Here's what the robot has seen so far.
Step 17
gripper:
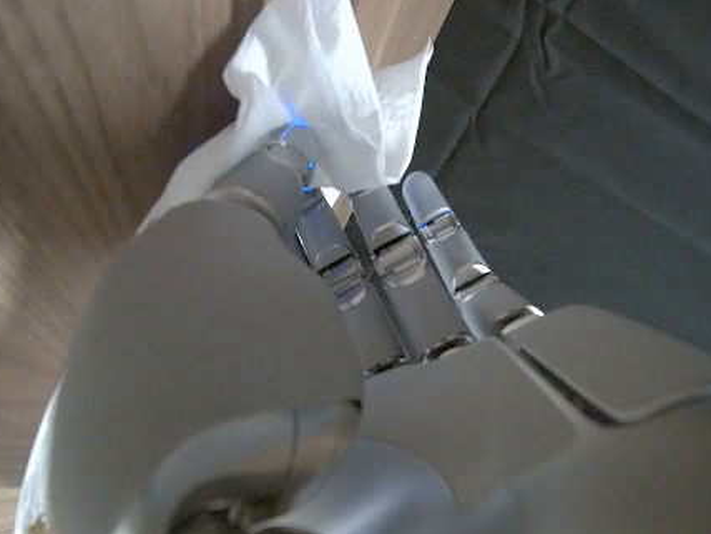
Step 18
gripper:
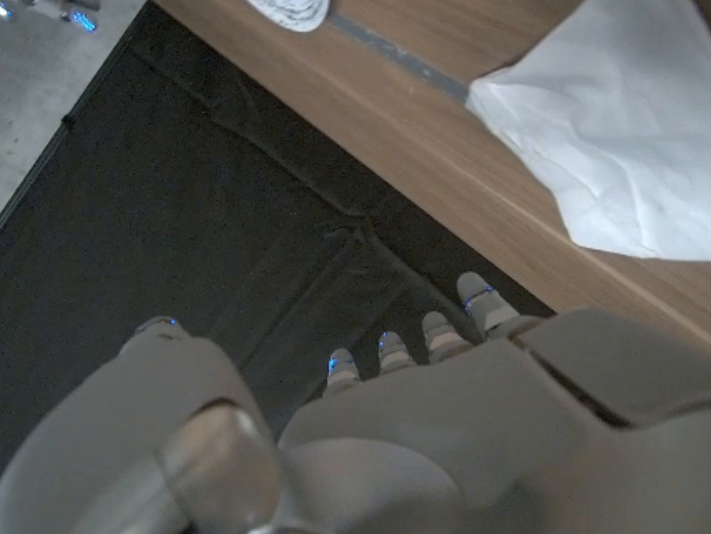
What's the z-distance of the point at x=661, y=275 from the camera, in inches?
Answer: About 10.3 inches from the camera.
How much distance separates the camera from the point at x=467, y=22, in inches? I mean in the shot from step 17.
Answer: Maybe 14.7 inches.
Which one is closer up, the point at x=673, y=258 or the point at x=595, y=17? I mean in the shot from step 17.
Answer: The point at x=595, y=17 sits closer.
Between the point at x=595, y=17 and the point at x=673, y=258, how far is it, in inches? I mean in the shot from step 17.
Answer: Roughly 10.4 inches.
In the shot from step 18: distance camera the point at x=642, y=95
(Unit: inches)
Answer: 6.9 inches from the camera.
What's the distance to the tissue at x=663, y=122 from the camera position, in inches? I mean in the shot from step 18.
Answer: The tissue at x=663, y=122 sits about 7.0 inches away.
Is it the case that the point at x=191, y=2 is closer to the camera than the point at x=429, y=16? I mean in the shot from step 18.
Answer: No
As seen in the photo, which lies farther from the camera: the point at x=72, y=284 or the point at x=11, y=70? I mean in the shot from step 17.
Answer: It would be the point at x=72, y=284.
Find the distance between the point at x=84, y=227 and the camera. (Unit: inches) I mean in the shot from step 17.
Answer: I'd estimate 4.2 inches.
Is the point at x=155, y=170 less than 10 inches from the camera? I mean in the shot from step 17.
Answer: Yes
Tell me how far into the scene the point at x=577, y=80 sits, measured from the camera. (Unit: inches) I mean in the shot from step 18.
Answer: It's 7.6 inches away.
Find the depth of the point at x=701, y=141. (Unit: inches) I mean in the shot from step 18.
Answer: Estimated at 6.7 inches.
